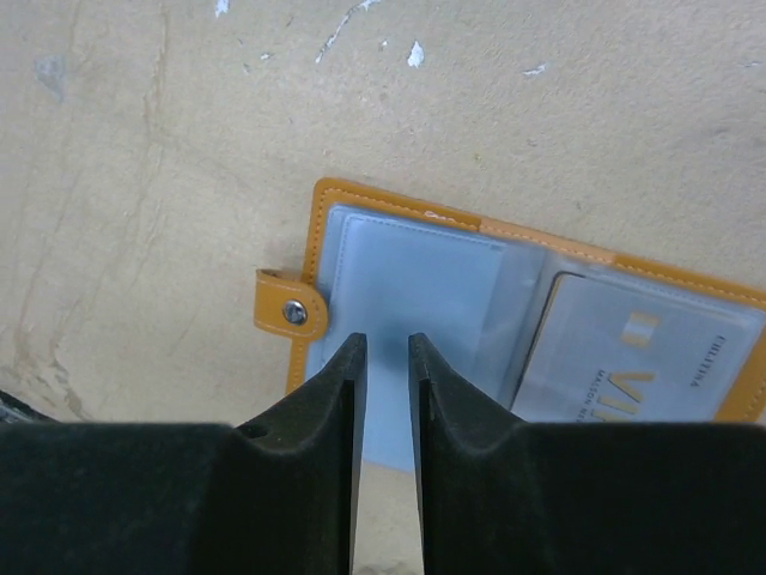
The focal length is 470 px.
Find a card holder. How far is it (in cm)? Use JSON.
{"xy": [567, 330], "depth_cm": 15.4}
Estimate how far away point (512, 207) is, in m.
0.153
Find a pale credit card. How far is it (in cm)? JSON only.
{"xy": [655, 352], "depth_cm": 14.9}
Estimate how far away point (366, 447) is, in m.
0.190
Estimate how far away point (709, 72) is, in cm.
12.7
